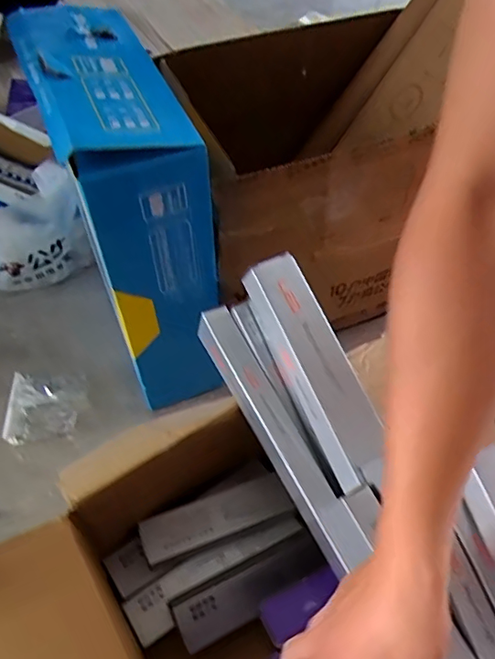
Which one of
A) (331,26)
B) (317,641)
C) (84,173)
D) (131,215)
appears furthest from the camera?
(331,26)

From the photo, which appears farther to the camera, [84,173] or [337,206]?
[337,206]

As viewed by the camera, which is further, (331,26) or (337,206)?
(331,26)

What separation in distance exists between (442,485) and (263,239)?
1.399ft

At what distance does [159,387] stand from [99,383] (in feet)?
0.34

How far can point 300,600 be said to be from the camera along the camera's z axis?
1.885 feet

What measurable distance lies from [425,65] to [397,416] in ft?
2.04

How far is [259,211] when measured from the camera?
2.158ft

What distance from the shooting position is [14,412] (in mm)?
798

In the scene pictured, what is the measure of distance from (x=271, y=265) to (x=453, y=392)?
10.30 inches

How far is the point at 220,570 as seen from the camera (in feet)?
2.11

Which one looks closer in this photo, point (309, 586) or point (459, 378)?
point (459, 378)

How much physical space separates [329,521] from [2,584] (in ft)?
0.96

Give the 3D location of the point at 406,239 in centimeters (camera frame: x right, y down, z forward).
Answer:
(9.9, -5.6, 33.8)

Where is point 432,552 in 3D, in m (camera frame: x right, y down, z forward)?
(0.115, 0.139, 0.336)

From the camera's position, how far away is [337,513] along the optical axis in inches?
19.97

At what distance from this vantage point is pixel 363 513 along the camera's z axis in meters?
0.48

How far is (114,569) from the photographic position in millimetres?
652

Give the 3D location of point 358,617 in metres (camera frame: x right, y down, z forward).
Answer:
(0.074, 0.192, 0.357)

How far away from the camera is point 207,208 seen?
0.58 m

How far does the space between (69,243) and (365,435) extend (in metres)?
0.66

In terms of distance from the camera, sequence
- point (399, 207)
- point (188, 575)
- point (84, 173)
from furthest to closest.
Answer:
point (399, 207) > point (188, 575) > point (84, 173)

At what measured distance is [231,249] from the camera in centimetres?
68.1
